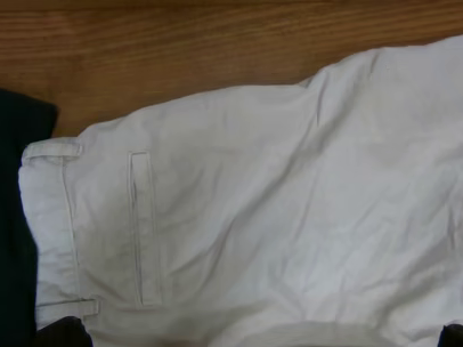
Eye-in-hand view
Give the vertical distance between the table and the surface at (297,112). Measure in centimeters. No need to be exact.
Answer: approximately 0 cm
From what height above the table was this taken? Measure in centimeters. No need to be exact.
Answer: approximately 36 cm
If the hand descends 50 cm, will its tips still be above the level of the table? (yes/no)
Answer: no
